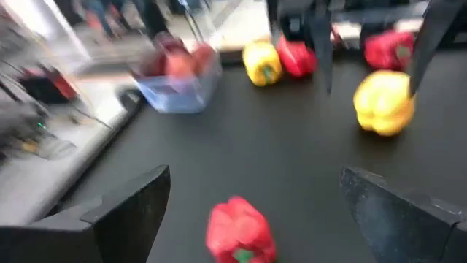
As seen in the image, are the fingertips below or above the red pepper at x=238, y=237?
above

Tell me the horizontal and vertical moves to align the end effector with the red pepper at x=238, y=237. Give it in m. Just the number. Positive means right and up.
[-0.007, -0.119]

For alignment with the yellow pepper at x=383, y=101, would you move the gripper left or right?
right

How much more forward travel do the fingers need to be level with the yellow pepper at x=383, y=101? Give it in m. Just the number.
0.221

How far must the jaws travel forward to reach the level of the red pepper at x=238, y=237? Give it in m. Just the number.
0.086

